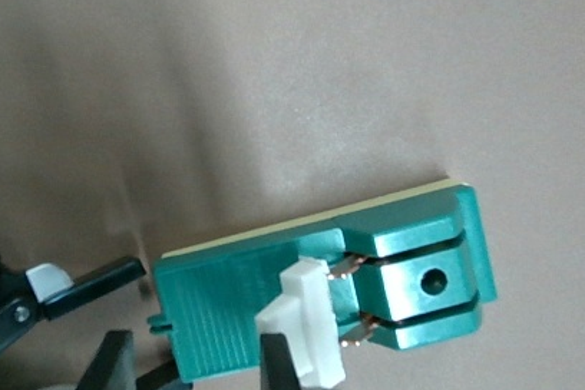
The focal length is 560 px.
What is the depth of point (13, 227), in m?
0.22
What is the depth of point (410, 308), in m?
0.18
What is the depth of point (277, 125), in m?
0.22
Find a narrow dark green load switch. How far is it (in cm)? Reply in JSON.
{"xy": [399, 258], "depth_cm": 17.7}
